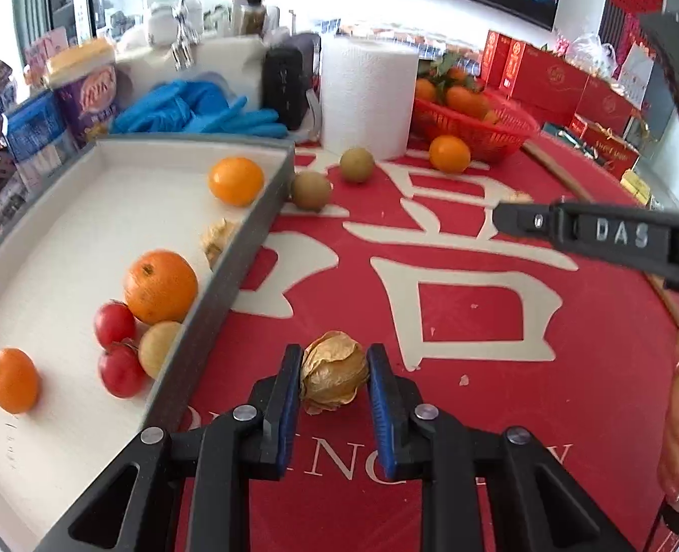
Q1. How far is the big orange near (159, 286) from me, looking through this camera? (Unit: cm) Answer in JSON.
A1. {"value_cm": 12.1}

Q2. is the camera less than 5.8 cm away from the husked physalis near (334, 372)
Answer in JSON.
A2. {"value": false}

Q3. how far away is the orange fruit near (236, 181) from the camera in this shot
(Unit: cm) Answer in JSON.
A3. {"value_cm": 18.0}

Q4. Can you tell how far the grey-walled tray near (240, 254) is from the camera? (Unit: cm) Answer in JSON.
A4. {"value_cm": 14.8}

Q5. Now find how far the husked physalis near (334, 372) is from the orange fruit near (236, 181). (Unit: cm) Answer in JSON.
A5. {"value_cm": 13.5}

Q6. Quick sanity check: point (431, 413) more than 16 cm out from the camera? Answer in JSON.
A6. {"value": false}

